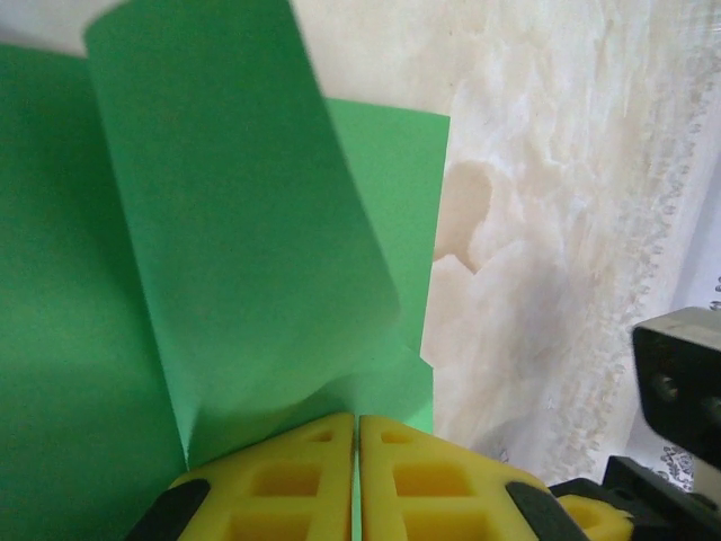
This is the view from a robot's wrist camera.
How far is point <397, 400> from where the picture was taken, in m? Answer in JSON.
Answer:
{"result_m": 0.104}
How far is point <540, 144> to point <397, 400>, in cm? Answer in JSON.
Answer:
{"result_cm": 9.1}
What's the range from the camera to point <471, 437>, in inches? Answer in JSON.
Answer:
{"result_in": 6.1}
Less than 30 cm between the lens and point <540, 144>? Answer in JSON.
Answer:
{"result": true}
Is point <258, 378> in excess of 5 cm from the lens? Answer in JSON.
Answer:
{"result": true}
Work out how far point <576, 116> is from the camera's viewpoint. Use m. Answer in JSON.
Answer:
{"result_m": 0.155}
